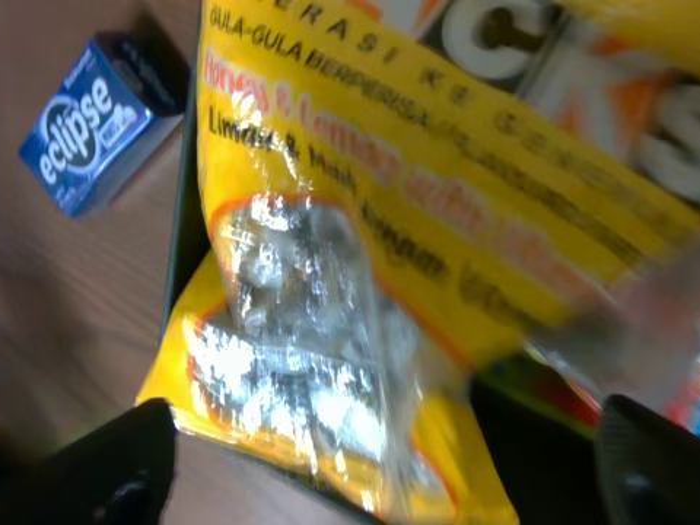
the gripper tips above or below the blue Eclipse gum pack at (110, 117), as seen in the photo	below
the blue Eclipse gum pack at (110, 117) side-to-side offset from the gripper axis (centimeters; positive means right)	-10.3
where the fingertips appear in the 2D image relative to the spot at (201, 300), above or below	below
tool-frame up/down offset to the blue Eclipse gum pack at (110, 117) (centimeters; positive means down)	-4.6
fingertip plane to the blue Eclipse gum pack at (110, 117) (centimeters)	11.3
